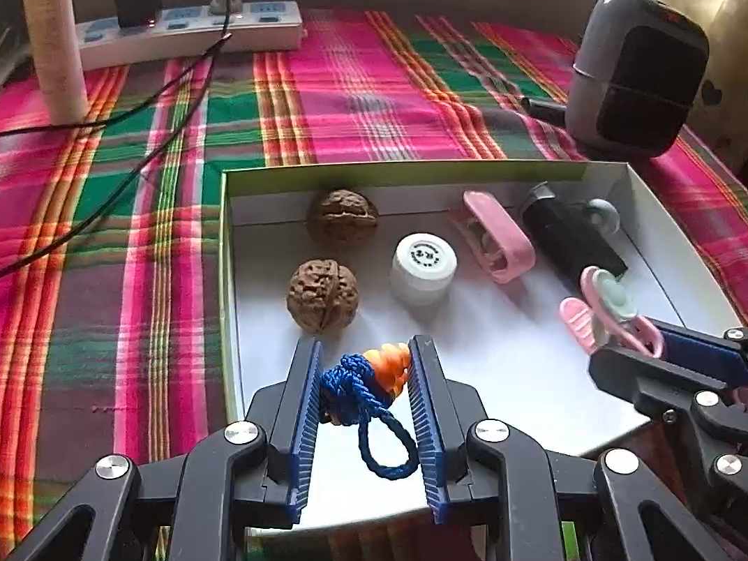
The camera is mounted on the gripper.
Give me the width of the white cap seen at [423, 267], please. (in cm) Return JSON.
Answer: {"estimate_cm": 2.6}
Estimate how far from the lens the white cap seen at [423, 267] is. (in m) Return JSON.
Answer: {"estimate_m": 0.180}
